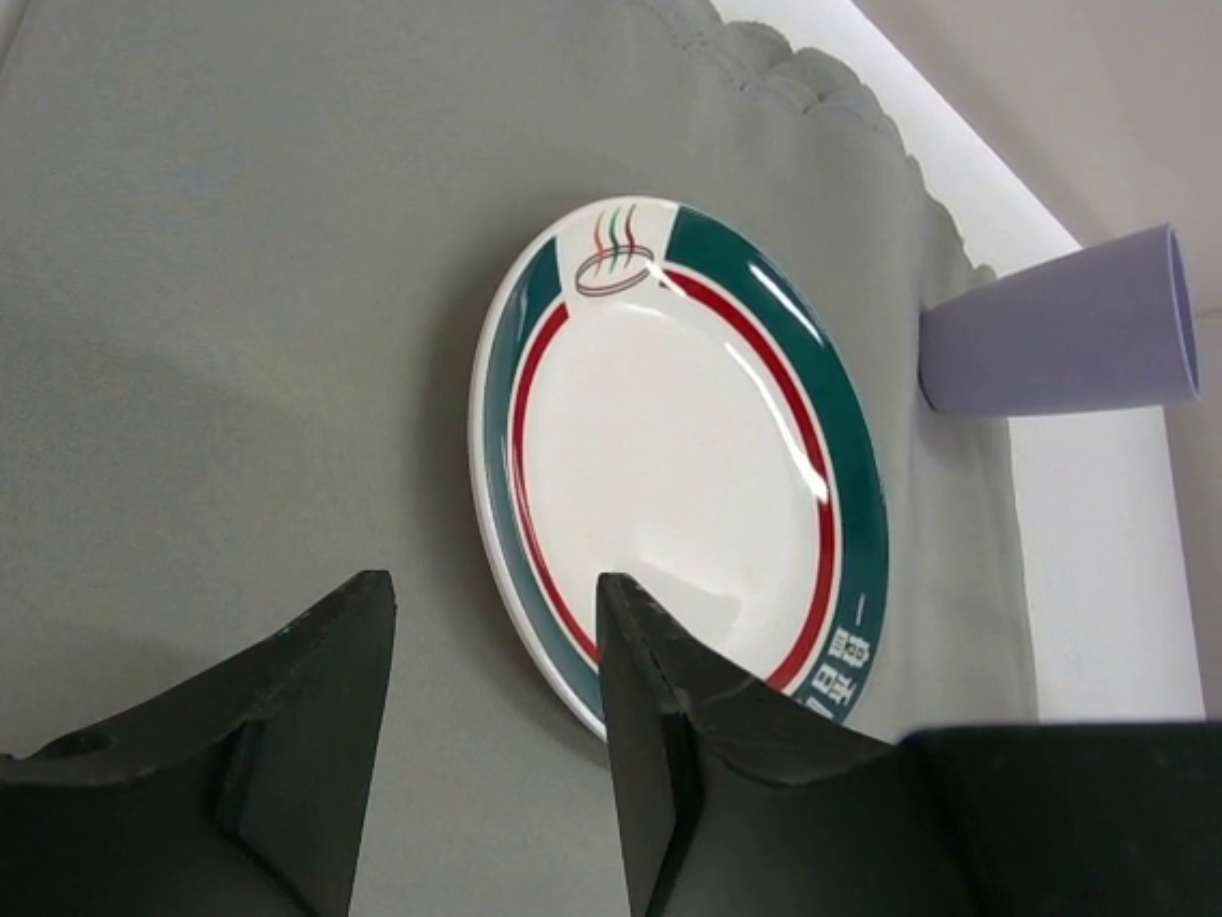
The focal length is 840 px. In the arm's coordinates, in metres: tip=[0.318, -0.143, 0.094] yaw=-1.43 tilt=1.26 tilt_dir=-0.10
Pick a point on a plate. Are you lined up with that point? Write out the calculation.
Plate: at (674, 468)
Going straight down, the gripper lands at: (326, 641)
Error right in the image ≈ 0.124 m
Error up in the image ≈ 0.069 m
Image right, in the arm's axes = (cos(yaw), sin(yaw)) = (cos(-1.43), sin(-1.43)) = (0.140, -0.990)
Image up, in the arm's axes = (-sin(yaw), cos(yaw)) = (0.990, 0.140)
Move = error right × image right + error up × image up = 0.124 × (0.140, -0.990) + 0.069 × (0.990, 0.140) = (0.086, -0.113) m
Goal = tip + move = (0.318, -0.143) + (0.086, -0.113) = (0.404, -0.256) m
Length of the move = √(0.086² + (-0.113)²) = 0.142 m
Lined up (within 0.02 m)? 0.142 ≥ 0.02, so no
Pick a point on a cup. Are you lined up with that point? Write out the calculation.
Cup: at (1061, 328)
Going straight down, the gripper lands at: (326, 641)
Error right in the image ≈ 0.301 m
Error up in the image ≈ 0.151 m
Image right, in the arm's axes = (cos(yaw), sin(yaw)) = (cos(-1.43), sin(-1.43)) = (0.140, -0.990)
Image up, in the arm's axes = (-sin(yaw), cos(yaw)) = (0.990, 0.140)
Move = error right × image right + error up × image up = 0.301 × (0.140, -0.990) + 0.151 × (0.990, 0.140) = (0.192, -0.277) m
Goal = tip + move = (0.318, -0.143) + (0.192, -0.277) = (0.510, -0.420) m
Length of the move = √(0.192² + (-0.277)²) = 0.337 m
Lined up (within 0.02 m)? 0.337 ≥ 0.02, so no
